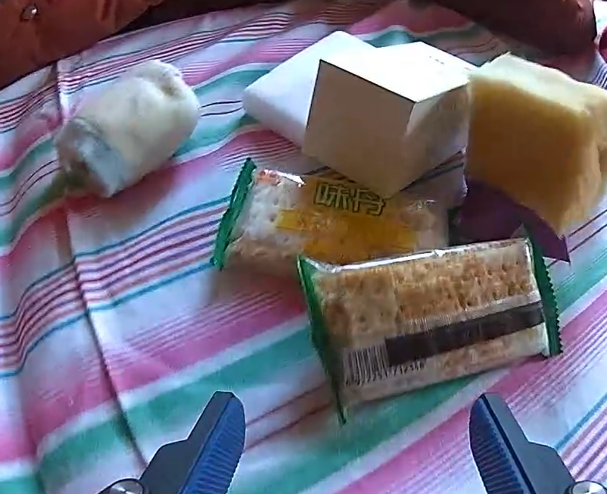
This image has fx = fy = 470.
Checking the surface at column 182, row 129 against the surface at column 173, row 32, the one with less depth is the surface at column 182, row 129.
From where the picture was taken, the surface at column 378, row 314 is about 16.1 centimetres away.
The depth at the surface at column 43, row 25 is 27.5 centimetres.
